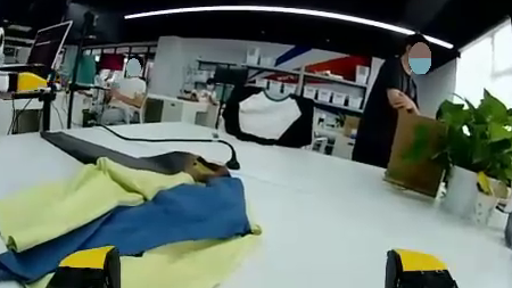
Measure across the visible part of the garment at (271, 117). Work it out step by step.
Physical span ≈ 44.8 cm
Opposite edges: (225, 108), (311, 126)
Span in pixels = sqrt((311 - 225)^2 + (126 - 108)^2) = 88 px
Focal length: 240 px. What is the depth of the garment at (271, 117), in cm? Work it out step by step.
Depth = focal length * physical span / span in pixels = 240 * 44.8 / 88 = 122.2 cm
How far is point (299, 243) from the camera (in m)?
0.291
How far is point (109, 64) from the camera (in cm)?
430.3
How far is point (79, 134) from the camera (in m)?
0.566
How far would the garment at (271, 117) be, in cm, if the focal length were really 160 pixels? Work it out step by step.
Depth = focal length * physical span / span in pixels = 160 * 44.8 / 88 = 81.5 cm
